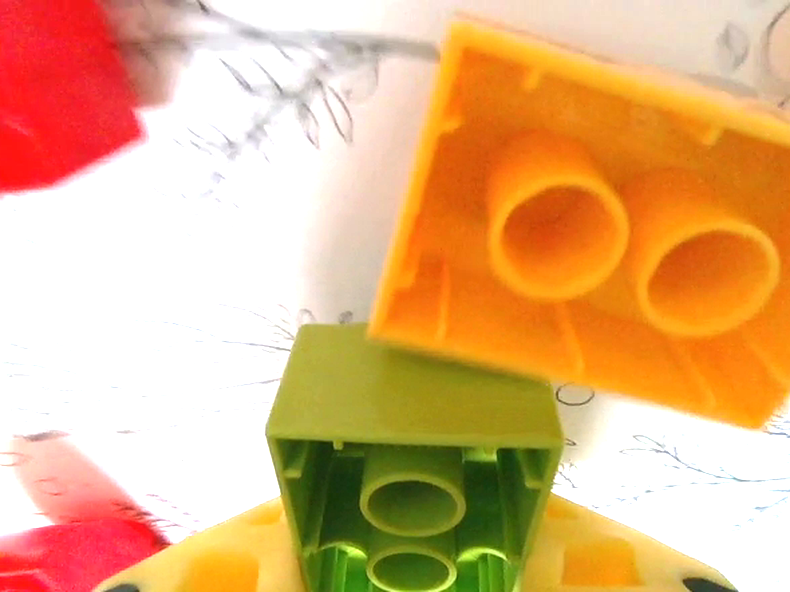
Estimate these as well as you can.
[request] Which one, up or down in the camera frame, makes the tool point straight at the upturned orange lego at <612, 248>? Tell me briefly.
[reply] Up, as the camera sees it.
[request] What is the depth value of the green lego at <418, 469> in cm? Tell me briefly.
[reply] Estimated at 6.3 centimetres.
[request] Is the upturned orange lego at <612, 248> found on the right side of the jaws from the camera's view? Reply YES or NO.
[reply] YES
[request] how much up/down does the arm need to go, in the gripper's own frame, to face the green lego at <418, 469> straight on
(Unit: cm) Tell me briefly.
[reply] Move 2.9 centimetres up.
